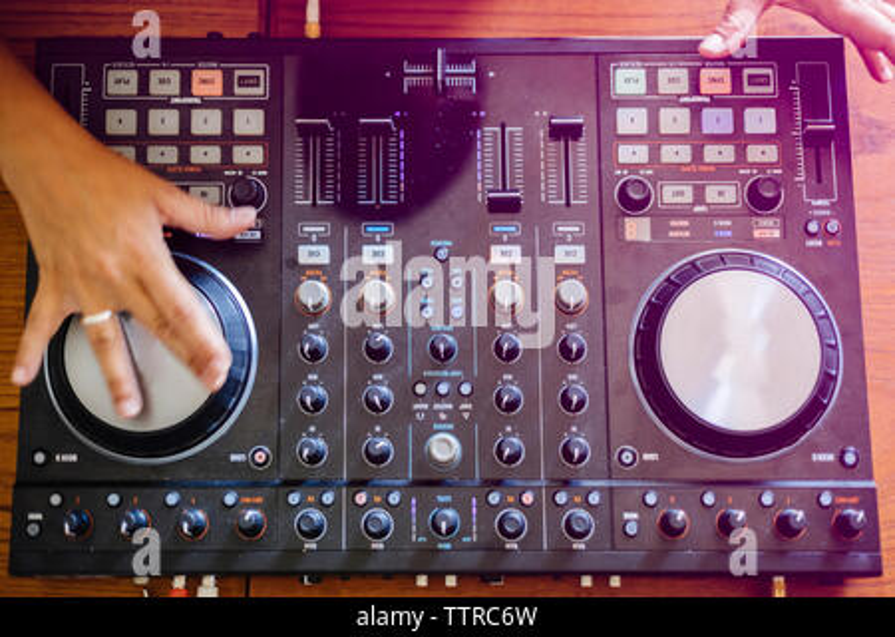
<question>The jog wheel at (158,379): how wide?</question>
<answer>12.2 centimetres</answer>
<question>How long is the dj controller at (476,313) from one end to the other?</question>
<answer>48.5 centimetres</answer>
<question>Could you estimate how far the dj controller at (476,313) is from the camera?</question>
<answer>68.6 centimetres</answer>
